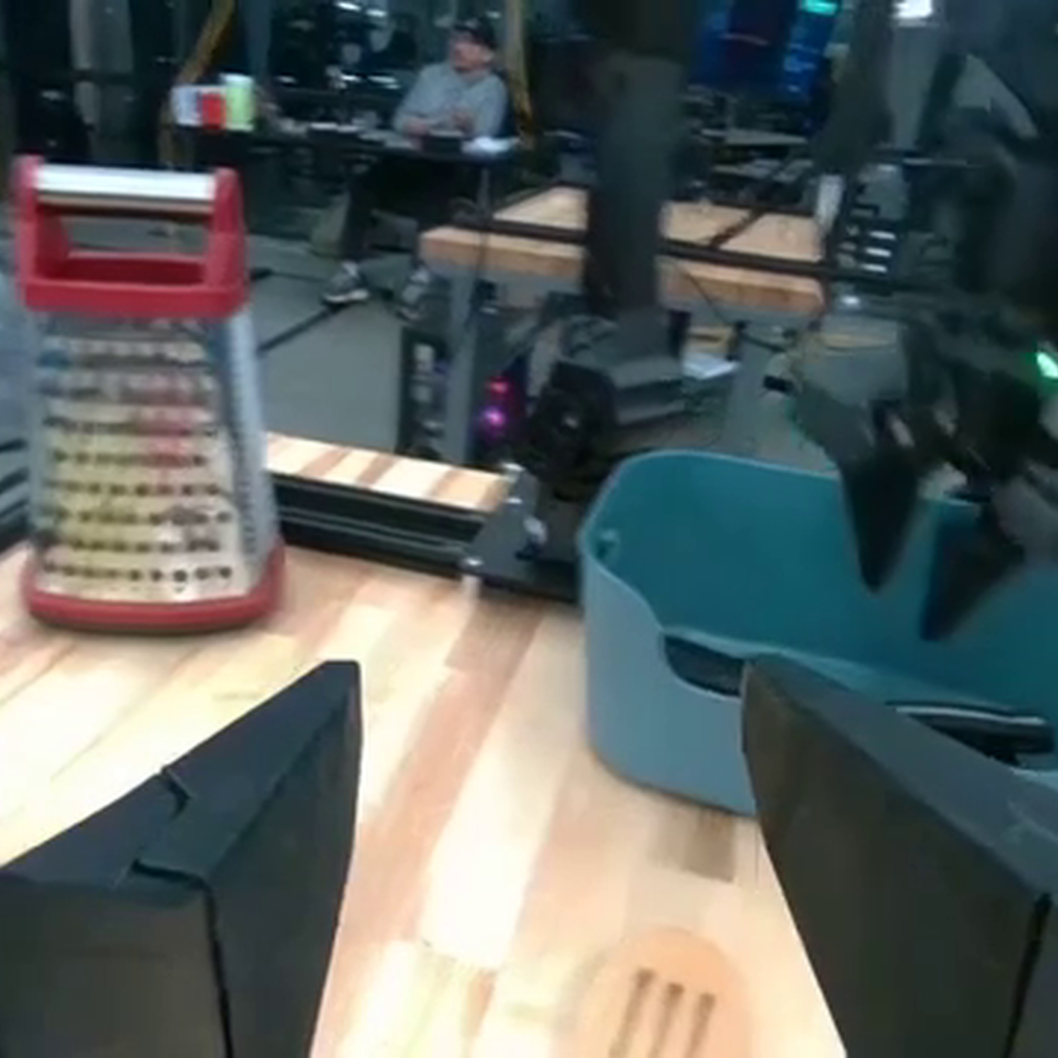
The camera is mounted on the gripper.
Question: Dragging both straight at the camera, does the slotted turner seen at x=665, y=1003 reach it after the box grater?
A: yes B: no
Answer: B

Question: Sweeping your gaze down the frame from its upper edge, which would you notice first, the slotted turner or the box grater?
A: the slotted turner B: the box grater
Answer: B

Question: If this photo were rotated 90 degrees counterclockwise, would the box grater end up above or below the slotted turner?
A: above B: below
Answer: B

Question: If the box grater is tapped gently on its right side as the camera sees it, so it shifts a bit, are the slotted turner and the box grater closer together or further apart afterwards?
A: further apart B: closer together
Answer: A

